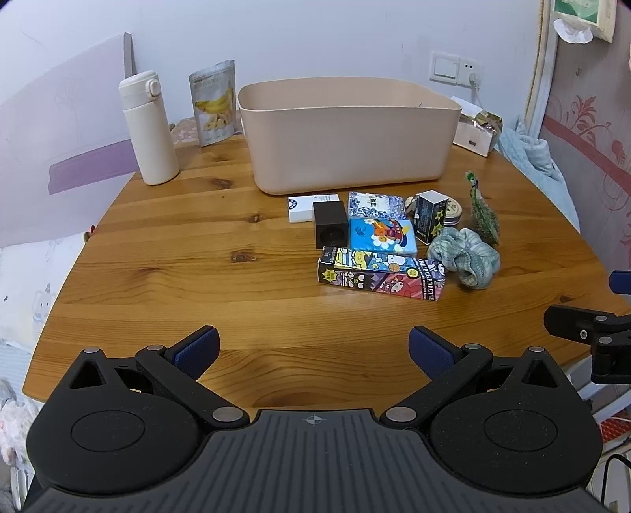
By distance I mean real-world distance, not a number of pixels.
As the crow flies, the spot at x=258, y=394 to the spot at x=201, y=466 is 6 inches.
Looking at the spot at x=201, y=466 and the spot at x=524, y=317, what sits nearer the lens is the spot at x=201, y=466.
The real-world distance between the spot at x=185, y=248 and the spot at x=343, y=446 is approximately 12 inches.
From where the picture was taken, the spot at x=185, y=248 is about 12 inches away.
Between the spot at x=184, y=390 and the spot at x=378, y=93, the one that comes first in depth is the spot at x=184, y=390.
